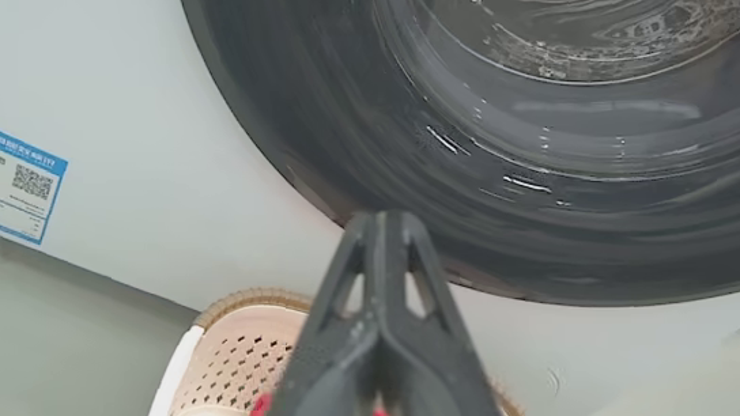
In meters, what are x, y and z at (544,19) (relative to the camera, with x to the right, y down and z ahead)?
(0.105, -0.112, 0.397)

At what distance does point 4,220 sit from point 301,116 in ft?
0.89

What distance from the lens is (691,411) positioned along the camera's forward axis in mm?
897

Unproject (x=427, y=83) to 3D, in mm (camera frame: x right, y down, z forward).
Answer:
(34, -73, 390)

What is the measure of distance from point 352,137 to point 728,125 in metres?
0.23

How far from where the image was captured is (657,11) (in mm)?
391

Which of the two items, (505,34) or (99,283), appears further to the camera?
(99,283)

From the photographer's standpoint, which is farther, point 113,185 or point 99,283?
point 99,283

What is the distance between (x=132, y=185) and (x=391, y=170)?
186 mm

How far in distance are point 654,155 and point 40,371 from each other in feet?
1.53

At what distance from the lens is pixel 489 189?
419 millimetres

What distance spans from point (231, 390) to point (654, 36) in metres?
0.40

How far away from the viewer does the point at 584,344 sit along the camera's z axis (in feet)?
1.82

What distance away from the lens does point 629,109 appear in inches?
16.64

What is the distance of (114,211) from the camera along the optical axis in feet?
1.58

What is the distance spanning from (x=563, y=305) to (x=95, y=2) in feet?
1.18

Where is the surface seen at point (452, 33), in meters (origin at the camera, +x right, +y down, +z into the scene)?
(0.048, -0.101, 0.388)

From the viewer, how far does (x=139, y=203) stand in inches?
18.60

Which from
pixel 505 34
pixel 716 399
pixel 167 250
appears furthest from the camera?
pixel 716 399

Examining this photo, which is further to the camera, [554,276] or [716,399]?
[716,399]

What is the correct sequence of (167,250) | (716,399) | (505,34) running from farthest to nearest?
1. (716,399)
2. (167,250)
3. (505,34)

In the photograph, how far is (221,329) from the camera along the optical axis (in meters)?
0.47

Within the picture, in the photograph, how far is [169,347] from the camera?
566mm
